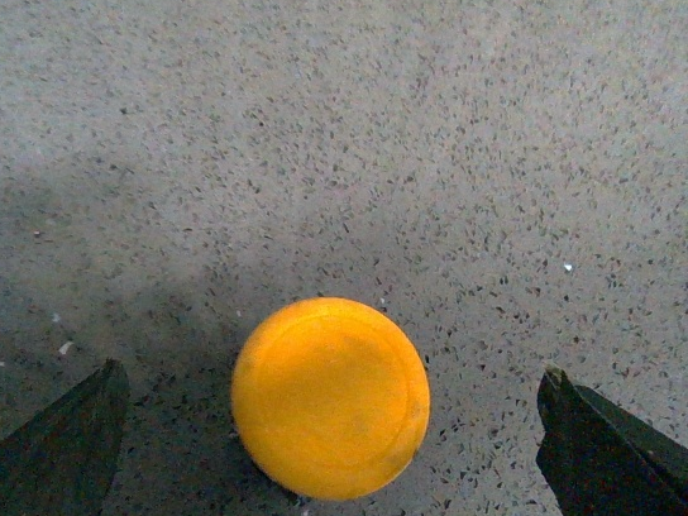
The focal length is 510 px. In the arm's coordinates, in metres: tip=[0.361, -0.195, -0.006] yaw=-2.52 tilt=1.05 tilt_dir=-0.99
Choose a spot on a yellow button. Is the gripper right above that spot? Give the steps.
Yellow button: pixel (330, 397)
Going straight down, the gripper lands at: (327, 380)
Error right in the picture ≈ -0.001 m
Error up in the picture ≈ -0.007 m
Picture right, in the arm's axes = (cos(yaw), sin(yaw)) = (cos(-2.52), sin(-2.52)) = (-0.813, -0.582)
Picture up, in the arm's axes = (-sin(yaw), cos(yaw)) = (0.582, -0.813)
Move = error right × picture right + error up × picture up = -0.001 × (-0.813, -0.582) + (-0.007) × (0.582, -0.813) = (-0.003, 0.006) m
Target = tip + move = (0.361, -0.195) + (-0.003, 0.006) = (0.358, -0.189) m
Length of the move = √((-0.003)² + 0.006²) = 0.007 m
Lined up (within 0.02 m)? 0.007 < 0.02, so yes
